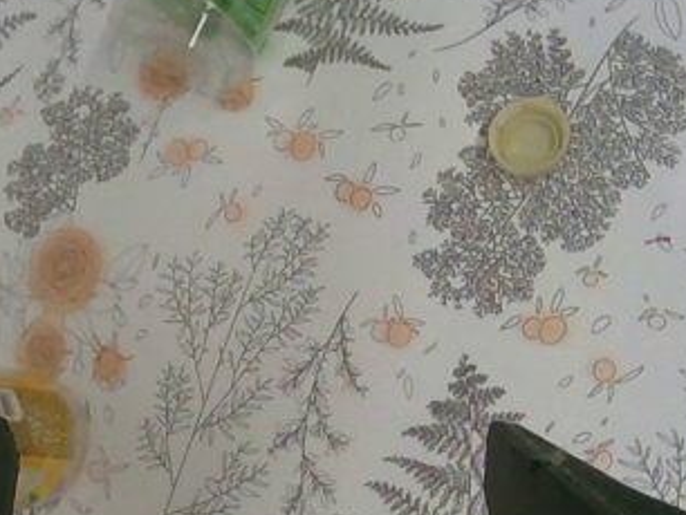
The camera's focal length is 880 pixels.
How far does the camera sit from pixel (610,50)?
0.373 m
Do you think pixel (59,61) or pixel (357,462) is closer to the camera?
pixel (357,462)
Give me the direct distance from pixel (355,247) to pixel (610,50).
0.128 m
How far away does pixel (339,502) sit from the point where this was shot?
0.357 m
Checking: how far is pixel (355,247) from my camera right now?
0.380 m
